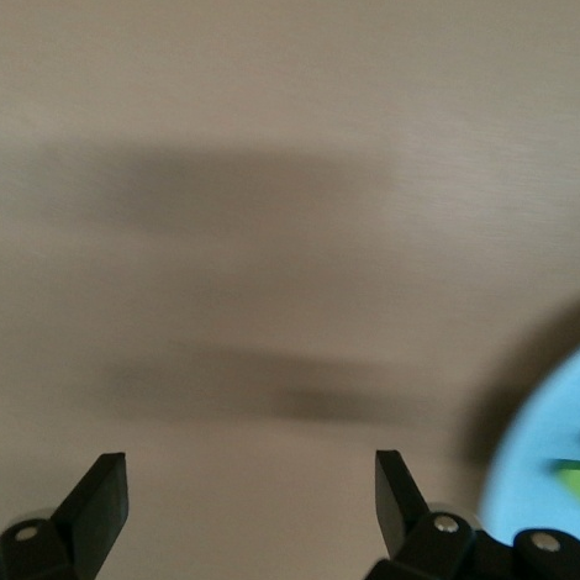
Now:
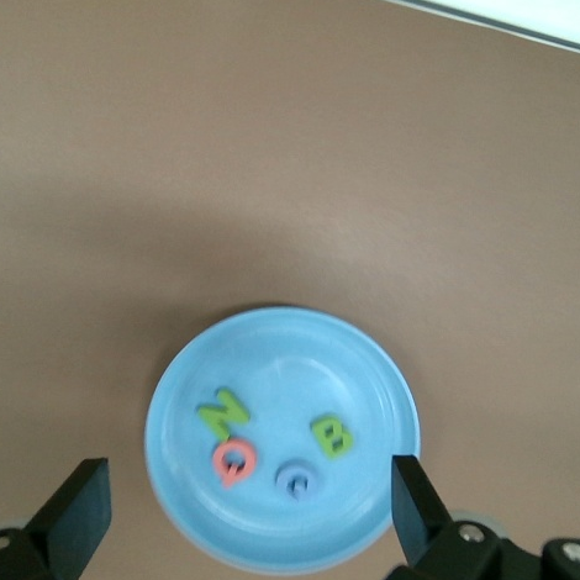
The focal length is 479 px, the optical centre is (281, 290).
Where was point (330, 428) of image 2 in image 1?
out of view
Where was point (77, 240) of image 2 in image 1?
[291, 197]
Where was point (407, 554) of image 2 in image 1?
on the gripper
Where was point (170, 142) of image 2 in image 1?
out of view
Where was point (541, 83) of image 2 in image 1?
out of view
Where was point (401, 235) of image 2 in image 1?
out of view
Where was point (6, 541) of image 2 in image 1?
on the gripper
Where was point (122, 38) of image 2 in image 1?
out of view
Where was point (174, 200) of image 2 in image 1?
[476, 92]
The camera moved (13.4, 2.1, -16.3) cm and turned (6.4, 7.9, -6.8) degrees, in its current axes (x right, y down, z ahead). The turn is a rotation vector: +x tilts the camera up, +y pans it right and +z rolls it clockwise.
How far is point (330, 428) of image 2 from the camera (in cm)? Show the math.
In image 1: out of view, so can't triangulate
Depth ≈ 36.3 cm
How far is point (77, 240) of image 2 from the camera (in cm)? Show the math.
In image 1: (291, 197)
Lens distortion: small
Corrected for the turn = (291, 197) rotated by (-6.4, -7.9, 6.8) degrees = (233, 249)
Disparity in x = 233 - 77 = 156 px
Pixels from centre = 233 - 281 = -48 px
Depth = (focal length * move right - pixels from centre * move ahead) / disparity = (479 * 13.4 - (-48) * (-16.3)) / 156 = (6418.6 - 782.4) / 156 = 5636.2 / 156 = 36.1 cm
